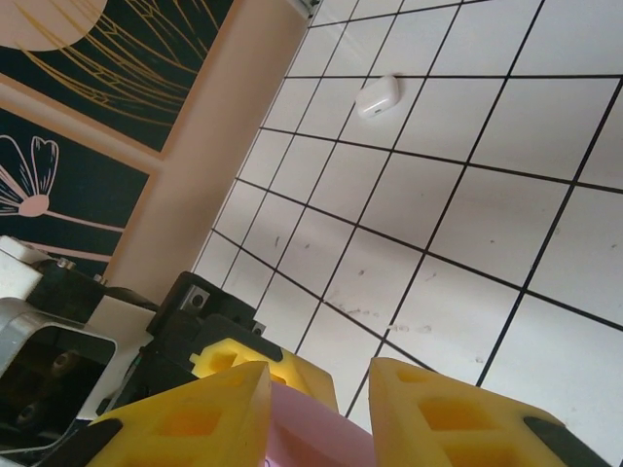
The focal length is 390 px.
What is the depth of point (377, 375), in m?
0.08
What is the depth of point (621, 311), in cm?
27.5
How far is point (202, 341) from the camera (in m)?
0.16
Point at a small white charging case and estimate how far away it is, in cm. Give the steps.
Position in the image: (380, 96)
Opposite edges: (357, 109), (397, 86)
Size in the image = √((397 − 357)² + (109 − 86)²) = 46 px
Physical size ≈ 5.7 cm
Depth = focal length × physical size / size in the image = 390 × 5.7 / 46 = 48.3 cm
